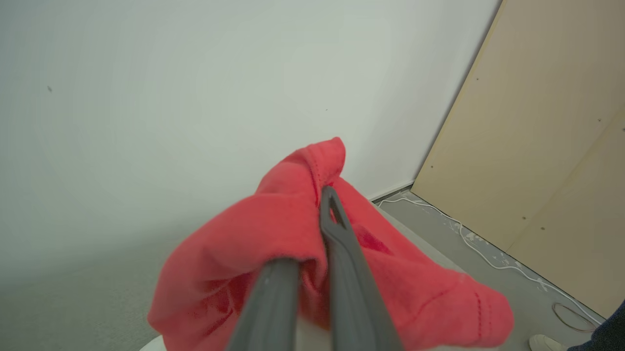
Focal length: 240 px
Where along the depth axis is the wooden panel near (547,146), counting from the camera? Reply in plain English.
It's about 95.1 cm away.
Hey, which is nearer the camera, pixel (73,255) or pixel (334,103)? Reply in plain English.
Pixel (73,255), by the look of it.
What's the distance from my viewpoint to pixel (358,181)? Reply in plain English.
104.3 cm from the camera.
